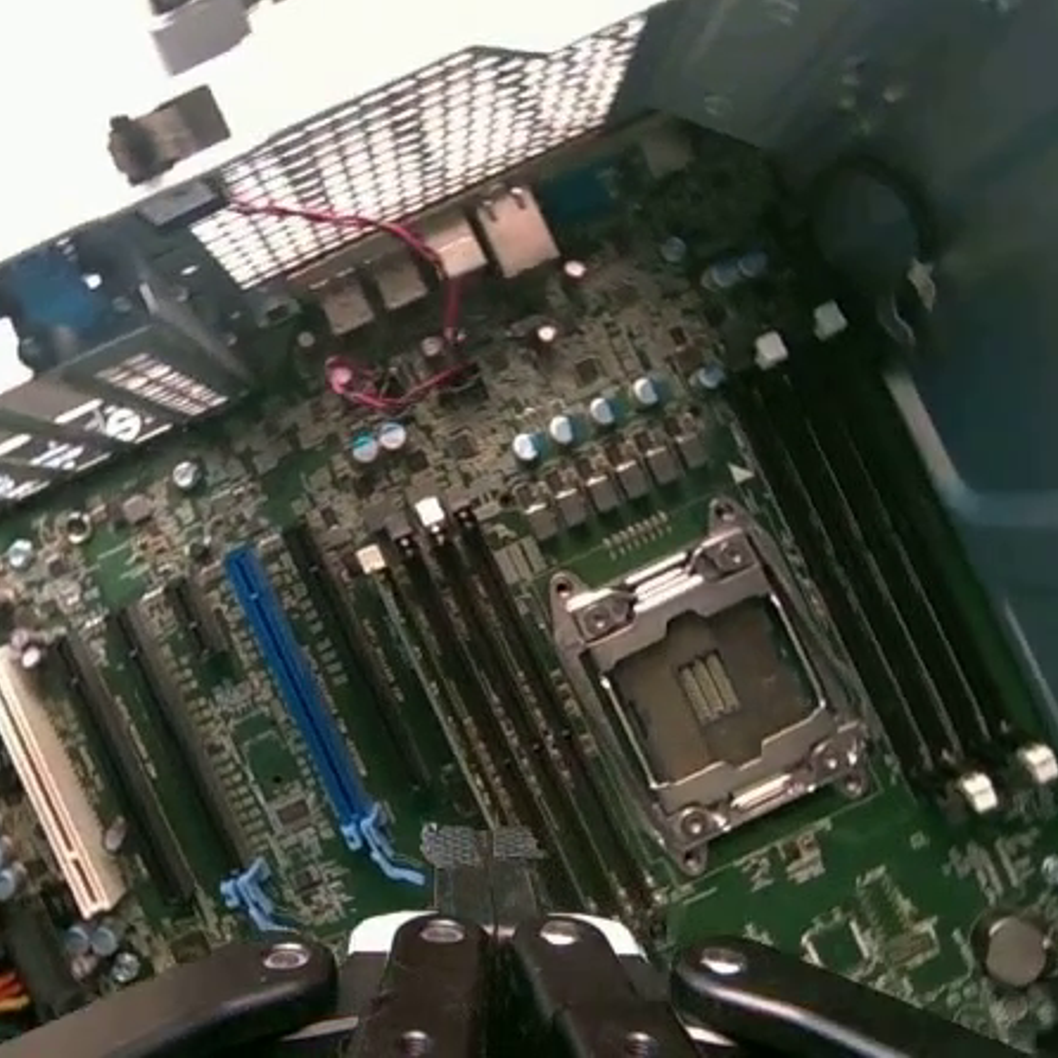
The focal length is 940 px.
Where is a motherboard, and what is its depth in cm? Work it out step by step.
Pixel: (610, 629)
Opposite edges: (58, 942), (950, 529)
Apparent size = sqrt((950 - 58)^2 + (942 - 529)^2) = 983 px
True size: about 30.7 cm
Distance from the camera = focal length * true size / apparent size = 940 * 30.7 / 983 = 29.4 cm
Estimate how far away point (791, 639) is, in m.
0.29
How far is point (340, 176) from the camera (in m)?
0.21
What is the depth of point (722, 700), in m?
0.29
